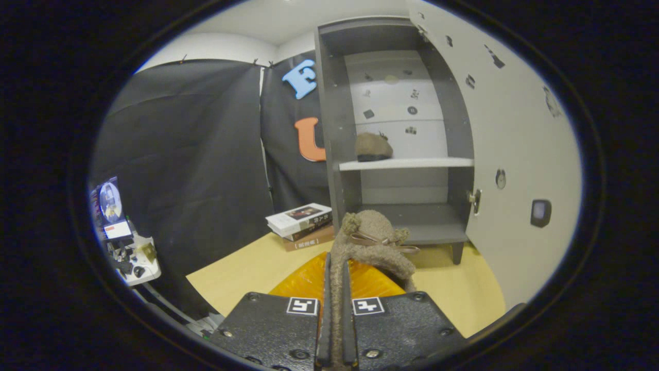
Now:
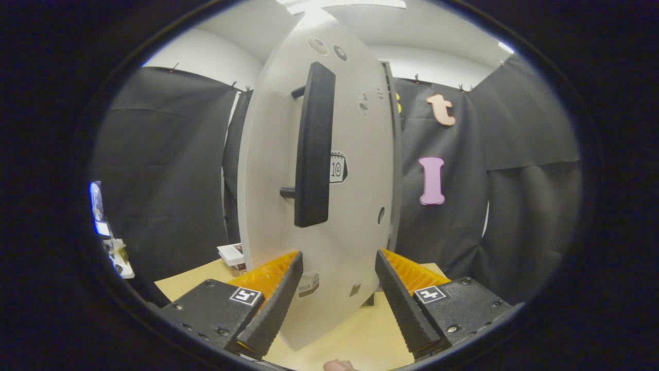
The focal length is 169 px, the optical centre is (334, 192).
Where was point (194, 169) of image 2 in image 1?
[230, 143]
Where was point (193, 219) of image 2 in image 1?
[234, 195]
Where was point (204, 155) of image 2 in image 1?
[239, 128]
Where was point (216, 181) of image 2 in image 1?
[256, 152]
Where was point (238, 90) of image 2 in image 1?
[261, 66]
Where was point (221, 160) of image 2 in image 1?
[259, 130]
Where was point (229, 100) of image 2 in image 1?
[255, 75]
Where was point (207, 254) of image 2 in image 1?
[252, 232]
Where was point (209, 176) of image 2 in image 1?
[248, 148]
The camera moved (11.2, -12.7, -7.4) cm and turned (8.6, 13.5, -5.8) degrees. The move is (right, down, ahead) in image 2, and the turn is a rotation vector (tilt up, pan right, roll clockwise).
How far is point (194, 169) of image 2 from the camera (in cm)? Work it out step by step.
Same point in image 1: (230, 143)
Lens distortion: too large to triangulate
Estimated depth ~ 79.1 cm
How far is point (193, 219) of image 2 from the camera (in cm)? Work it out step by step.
Same point in image 1: (234, 195)
Lens distortion: too large to triangulate
Estimated depth ~ 77.6 cm
